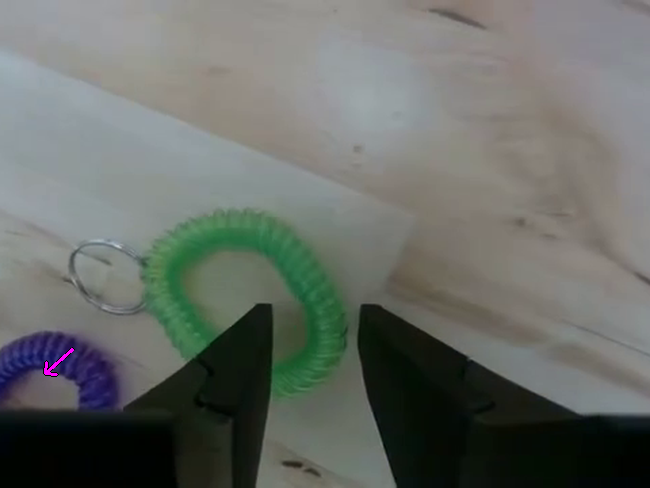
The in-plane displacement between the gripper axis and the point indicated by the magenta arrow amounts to 74 mm to the left and 20 mm down.
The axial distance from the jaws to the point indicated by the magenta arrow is 5 mm.
